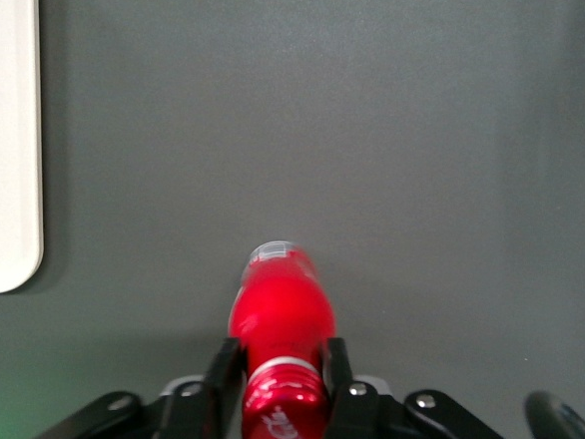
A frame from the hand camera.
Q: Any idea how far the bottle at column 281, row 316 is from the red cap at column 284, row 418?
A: It's about 4 centimeters.
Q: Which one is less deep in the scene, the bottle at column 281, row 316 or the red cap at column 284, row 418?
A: The red cap is closer.
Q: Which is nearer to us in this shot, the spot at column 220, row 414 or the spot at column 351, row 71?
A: Looks like the spot at column 220, row 414.
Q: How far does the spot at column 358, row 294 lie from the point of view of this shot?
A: 30 centimeters.
